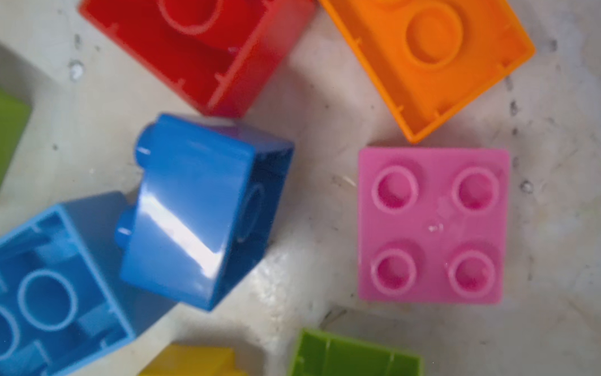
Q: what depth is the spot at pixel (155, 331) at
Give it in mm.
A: Approx. 117 mm.
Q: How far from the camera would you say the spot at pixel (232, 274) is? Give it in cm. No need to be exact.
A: Approx. 9 cm.
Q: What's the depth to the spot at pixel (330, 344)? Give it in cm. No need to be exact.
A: Approx. 9 cm.
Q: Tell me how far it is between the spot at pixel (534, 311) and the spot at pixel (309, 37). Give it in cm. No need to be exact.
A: Approx. 9 cm.
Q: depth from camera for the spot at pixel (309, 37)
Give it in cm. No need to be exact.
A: Approx. 10 cm.
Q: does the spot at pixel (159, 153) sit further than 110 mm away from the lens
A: No.
